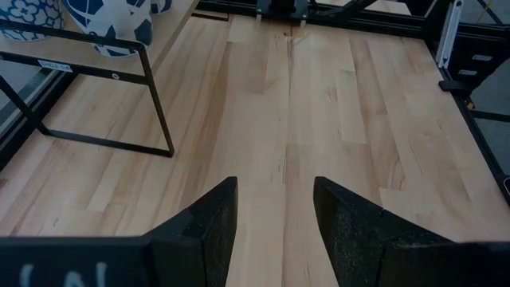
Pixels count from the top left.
<question>need to line up on the blue-flowered mug at [36, 12], how much each way
Roughly is fine. Use a full sentence.</question>
<answer>Aligning the claw with the blue-flowered mug at [36, 12] in the end effector's frame takes 9 in to the left and 4 in up.</answer>
<question>After going 10 in forward, am I still short of the blue-flowered mug at [36, 12]? Write 1 for yes and 0 for no.</question>
<answer>0</answer>
